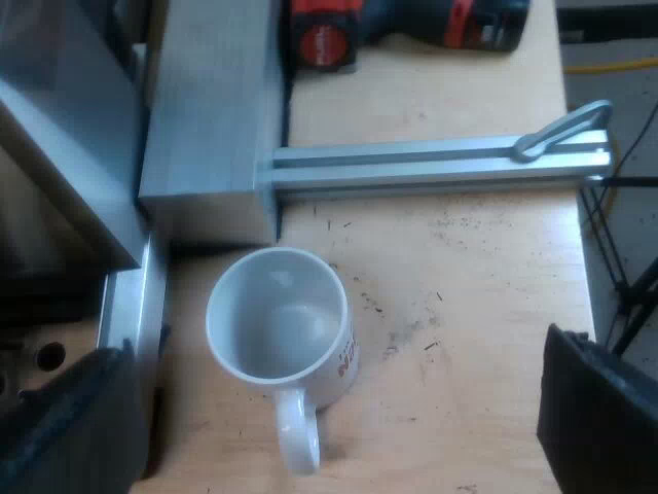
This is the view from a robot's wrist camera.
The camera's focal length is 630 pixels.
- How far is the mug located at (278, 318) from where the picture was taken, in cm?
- That's 44.6 cm.
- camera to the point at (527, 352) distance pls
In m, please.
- The camera is 0.432 m from the point at (527, 352).
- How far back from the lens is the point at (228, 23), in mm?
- Roughly 476 mm.
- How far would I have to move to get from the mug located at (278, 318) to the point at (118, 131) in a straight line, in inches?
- Straight line: 6.4 in.
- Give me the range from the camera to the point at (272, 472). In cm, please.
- Close to 41.5 cm.
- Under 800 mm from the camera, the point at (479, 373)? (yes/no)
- Yes
